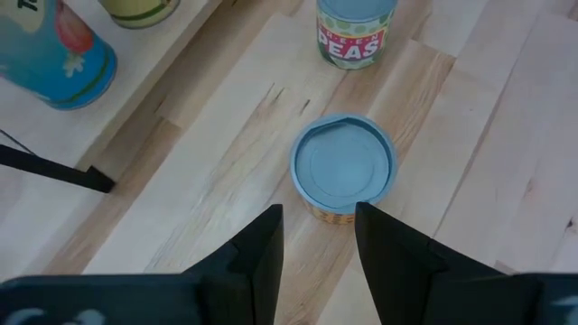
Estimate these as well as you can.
<question>sideways move needed to align with the blue-topped can seen at (57, 59) in m? Roughly is fine.</question>
<answer>0.16 m left</answer>
<question>Side offset from my fingertips to the yellow can seen at (135, 13) in m? Roughly is fine.</question>
<answer>0.14 m left</answer>
<question>Is the yellow can seen at (135, 13) beyond where the jaws end up after a 0.07 m advance along their pointing direction?</question>
<answer>yes</answer>
<question>With 0.2 m more along my pointing direction, would I still be short of the blue-topped can seen at (57, 59)?</question>
<answer>no</answer>
